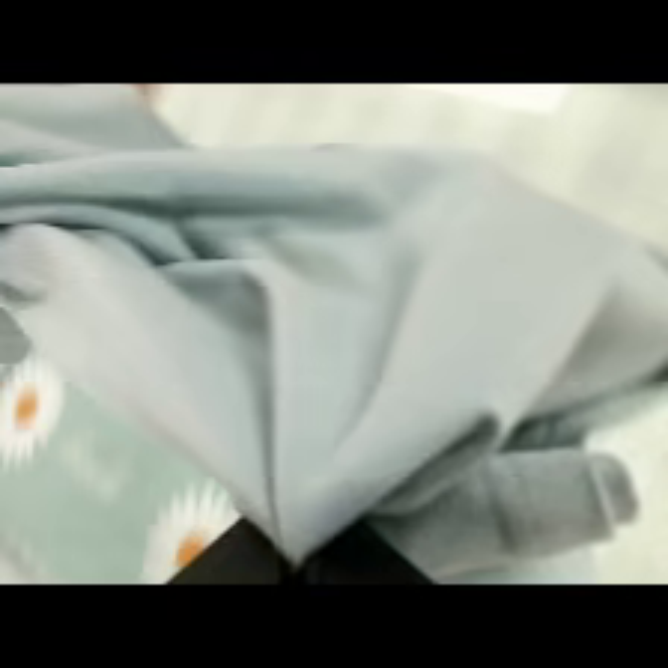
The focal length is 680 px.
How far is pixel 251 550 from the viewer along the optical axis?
147 millimetres

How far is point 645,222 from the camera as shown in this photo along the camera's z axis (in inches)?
20.02

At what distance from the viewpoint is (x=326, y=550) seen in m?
0.153

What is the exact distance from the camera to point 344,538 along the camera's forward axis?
15.4 centimetres
